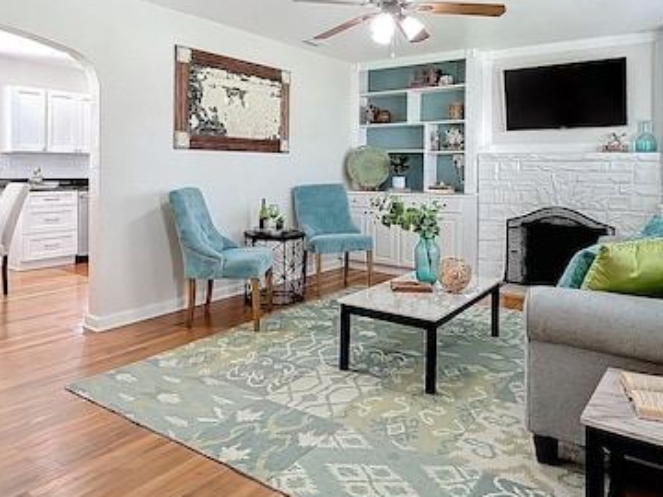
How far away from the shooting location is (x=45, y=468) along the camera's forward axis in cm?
225

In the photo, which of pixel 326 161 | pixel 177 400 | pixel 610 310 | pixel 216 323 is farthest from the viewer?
pixel 326 161

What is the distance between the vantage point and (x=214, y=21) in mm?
4588

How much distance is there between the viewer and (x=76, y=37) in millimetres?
3586

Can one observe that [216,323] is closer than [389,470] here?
No

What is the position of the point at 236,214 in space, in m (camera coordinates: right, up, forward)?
(-0.92, 0.34, 5.18)

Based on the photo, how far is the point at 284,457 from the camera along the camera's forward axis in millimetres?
2375

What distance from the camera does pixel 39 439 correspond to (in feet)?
8.12

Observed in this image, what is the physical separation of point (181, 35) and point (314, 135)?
2057 mm

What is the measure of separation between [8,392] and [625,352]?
9.73 ft

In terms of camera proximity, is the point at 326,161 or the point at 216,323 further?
the point at 326,161

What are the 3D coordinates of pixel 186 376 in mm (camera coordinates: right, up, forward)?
(-843, -728, 3209)

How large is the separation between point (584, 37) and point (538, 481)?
447 cm

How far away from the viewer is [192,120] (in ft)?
15.0

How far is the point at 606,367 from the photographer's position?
2122 millimetres

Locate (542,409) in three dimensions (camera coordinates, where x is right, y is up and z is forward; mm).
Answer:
(841, -633, 2271)

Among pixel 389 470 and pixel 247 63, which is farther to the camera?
pixel 247 63

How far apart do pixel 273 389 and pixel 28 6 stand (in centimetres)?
285

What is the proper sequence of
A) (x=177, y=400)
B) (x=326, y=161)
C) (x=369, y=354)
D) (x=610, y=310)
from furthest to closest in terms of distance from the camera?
(x=326, y=161)
(x=369, y=354)
(x=177, y=400)
(x=610, y=310)

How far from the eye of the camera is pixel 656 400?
1665 mm

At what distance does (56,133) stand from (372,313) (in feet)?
18.1

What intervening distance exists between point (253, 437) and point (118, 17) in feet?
10.3

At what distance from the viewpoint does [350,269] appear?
6.50 meters
